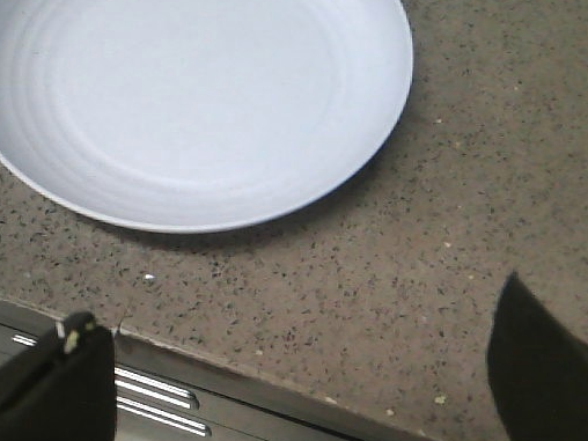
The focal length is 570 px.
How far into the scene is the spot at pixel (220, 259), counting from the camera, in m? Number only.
0.27
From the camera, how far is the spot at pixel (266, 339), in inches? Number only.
10
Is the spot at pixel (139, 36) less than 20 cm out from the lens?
No
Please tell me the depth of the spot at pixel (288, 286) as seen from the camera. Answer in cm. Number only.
26
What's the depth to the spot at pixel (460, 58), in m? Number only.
0.33
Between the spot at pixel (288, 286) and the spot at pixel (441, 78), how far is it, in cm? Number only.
15
